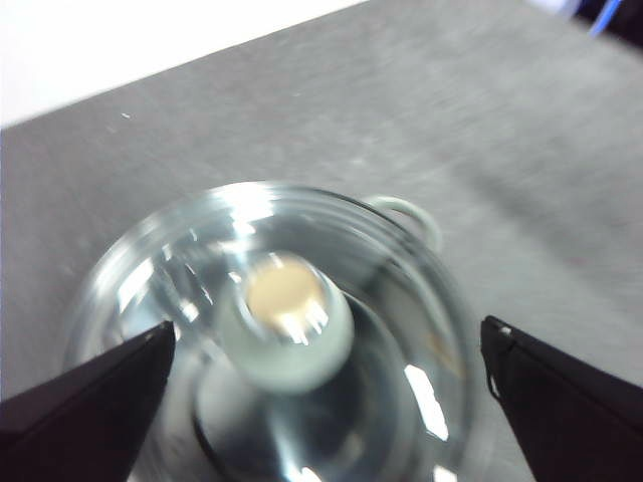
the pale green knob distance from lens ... 221 mm.
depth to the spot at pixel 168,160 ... 533 mm.
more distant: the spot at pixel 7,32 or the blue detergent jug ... Not found.
